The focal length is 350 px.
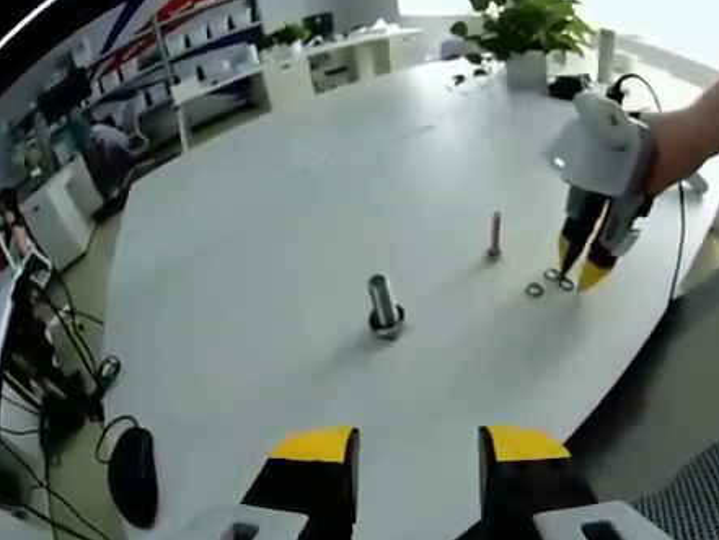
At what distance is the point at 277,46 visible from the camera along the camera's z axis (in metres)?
2.732

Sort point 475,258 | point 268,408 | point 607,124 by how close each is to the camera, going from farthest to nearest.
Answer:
1. point 475,258
2. point 268,408
3. point 607,124

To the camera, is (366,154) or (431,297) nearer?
(431,297)

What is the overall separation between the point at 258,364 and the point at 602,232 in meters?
0.359

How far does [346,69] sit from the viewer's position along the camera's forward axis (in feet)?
13.202

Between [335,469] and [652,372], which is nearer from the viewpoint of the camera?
[335,469]

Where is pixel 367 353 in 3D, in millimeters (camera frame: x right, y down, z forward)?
(7, 79, 322)

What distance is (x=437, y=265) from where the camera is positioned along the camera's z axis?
38.5 centimetres

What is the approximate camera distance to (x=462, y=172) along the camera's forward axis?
0.525m

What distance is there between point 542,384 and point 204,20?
215.44 inches

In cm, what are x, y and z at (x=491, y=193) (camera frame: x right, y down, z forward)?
(18.9, -11.3, 46.7)

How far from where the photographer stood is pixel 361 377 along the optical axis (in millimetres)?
305

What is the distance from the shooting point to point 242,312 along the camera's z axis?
1.310ft

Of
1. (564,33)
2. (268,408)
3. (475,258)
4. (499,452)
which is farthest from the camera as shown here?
(564,33)

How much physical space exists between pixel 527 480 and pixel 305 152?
0.728m

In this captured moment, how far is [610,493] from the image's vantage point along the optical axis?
0.167 metres

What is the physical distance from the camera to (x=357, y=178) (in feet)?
1.874

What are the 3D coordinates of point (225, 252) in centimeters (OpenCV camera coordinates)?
(-20.5, -2.7, 49.9)

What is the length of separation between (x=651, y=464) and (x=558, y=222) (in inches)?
12.51

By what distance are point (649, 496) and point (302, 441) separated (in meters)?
0.268

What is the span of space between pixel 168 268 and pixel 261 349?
28.0cm

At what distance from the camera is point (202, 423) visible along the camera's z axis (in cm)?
30.0

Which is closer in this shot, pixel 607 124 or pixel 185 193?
pixel 607 124
